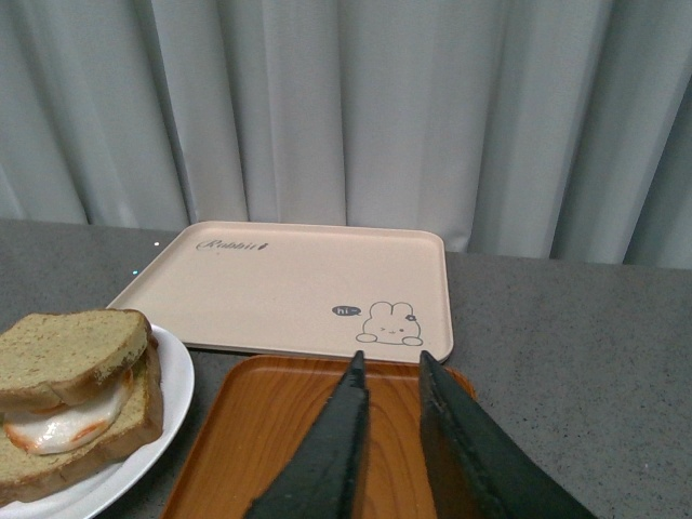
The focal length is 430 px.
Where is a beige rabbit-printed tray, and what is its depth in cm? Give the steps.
Position in the image: (322, 291)
Edges: (135, 278), (448, 298)
Span in pixels = √((448 - 135)² + (298 - 278)²) = 314 px
Real span ≈ 37.6 cm
Depth = focal length × real span / span in pixels = 430 × 37.6 / 314 = 51.5 cm
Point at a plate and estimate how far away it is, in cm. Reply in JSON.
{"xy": [88, 497], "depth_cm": 26.6}
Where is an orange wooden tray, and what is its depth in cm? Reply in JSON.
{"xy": [270, 399], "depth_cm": 37.4}
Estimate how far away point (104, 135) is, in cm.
58.4
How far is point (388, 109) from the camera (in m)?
0.529
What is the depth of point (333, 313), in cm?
48.0
